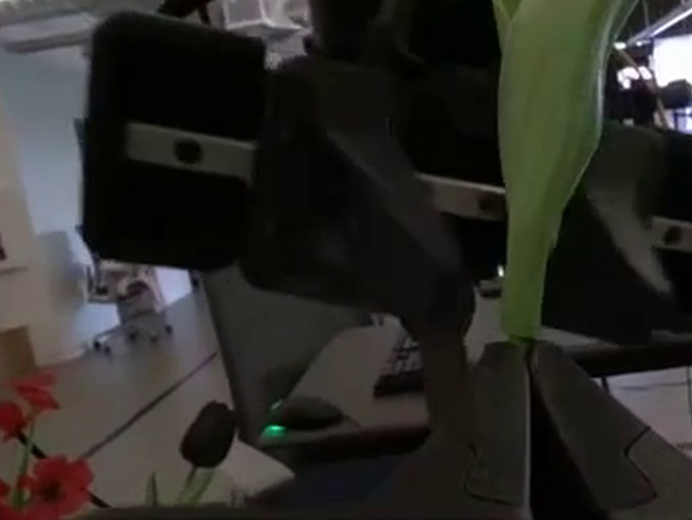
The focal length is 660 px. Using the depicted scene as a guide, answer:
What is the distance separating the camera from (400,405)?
1.04 m

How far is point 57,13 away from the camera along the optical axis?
5.22m

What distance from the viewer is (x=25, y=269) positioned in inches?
215.97

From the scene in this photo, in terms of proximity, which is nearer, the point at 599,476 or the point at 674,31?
the point at 599,476

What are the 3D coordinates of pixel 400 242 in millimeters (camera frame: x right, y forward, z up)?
(11, 130, 3)

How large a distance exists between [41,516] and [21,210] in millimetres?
5626

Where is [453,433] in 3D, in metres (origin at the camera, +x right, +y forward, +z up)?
(0.012, 0.073, -0.019)

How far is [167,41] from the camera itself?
174 millimetres

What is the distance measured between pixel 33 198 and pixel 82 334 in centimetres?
112.0

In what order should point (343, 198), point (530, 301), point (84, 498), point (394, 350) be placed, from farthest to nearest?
point (394, 350) → point (84, 498) → point (343, 198) → point (530, 301)

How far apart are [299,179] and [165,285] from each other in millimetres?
6068

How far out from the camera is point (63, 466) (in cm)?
36.2

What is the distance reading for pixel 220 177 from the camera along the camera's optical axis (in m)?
0.18

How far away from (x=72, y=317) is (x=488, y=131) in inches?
232.34

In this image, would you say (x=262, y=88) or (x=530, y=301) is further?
(x=262, y=88)

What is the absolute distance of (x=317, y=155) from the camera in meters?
0.16

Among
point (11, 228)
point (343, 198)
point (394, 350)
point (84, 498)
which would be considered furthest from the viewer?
point (11, 228)

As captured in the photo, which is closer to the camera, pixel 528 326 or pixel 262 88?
pixel 528 326

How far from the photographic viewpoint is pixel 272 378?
1601 millimetres

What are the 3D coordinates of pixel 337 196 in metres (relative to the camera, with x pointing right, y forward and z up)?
(-0.001, 0.152, 0.014)

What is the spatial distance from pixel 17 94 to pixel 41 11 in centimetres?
69.4

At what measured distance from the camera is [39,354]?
5.53 m

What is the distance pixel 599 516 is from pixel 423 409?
3.228ft
